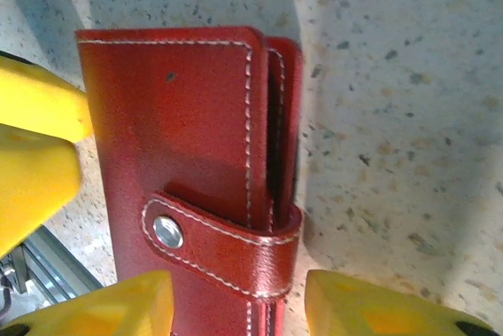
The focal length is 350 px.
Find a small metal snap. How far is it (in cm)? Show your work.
Location: (166, 228)
Edges: (154, 218), (181, 245)
Size in the image = √((181 - 154)² + (245 - 218)²) = 38 px
True size ≈ 1.0 cm
Depth = focal length × true size / size in the image = 350 × 1.0 / 38 = 9.2 cm
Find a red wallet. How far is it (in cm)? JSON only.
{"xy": [195, 105], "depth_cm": 8.0}
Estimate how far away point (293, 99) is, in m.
0.07
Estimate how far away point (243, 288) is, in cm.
8.7
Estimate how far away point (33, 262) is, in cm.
30.9
